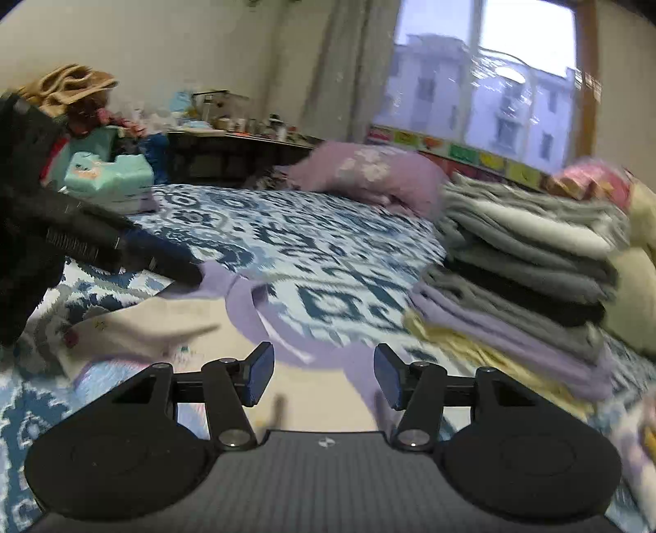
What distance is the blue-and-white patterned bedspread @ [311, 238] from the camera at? Roughly 24.6 inches.
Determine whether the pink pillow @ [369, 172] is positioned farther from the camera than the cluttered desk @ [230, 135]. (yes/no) no
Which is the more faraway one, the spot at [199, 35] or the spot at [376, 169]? The spot at [199, 35], I'd say.
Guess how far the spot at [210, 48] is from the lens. Around 59.3 inches.
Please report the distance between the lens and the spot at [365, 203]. 47.9 inches from the camera.
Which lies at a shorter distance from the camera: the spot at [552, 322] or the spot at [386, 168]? The spot at [552, 322] is closest.
